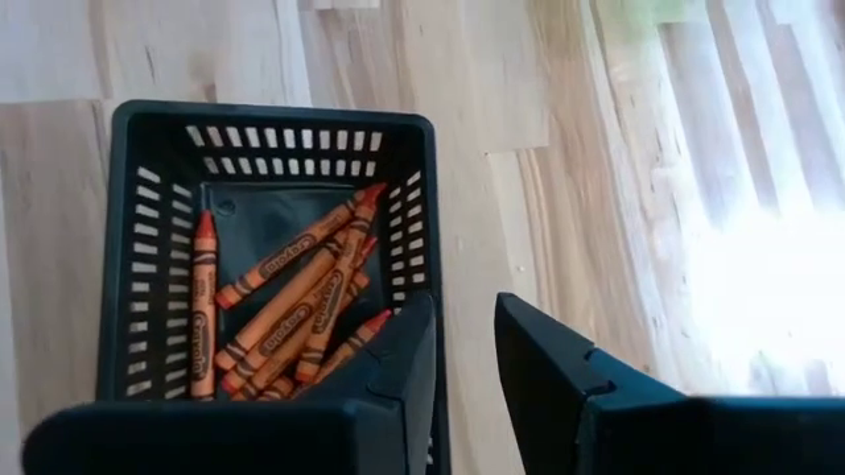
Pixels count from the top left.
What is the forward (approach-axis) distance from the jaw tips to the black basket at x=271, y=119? Roughly 68 millimeters ahead of the tips.
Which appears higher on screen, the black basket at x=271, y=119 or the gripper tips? The black basket at x=271, y=119 is higher in the image.
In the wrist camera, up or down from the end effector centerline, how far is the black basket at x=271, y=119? 41 millimeters up.
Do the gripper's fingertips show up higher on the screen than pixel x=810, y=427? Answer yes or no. Yes.
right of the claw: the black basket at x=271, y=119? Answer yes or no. no
